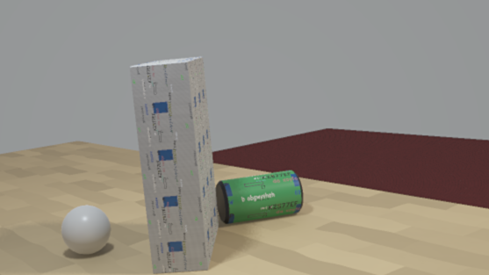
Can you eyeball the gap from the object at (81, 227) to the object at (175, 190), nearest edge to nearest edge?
~0.073 metres
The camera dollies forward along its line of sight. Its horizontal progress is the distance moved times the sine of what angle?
~82°
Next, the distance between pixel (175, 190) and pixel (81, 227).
~0.169 metres
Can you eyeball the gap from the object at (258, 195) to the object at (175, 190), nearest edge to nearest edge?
~0.006 metres
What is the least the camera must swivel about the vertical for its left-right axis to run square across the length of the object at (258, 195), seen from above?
~74°
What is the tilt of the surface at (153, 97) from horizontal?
~90°
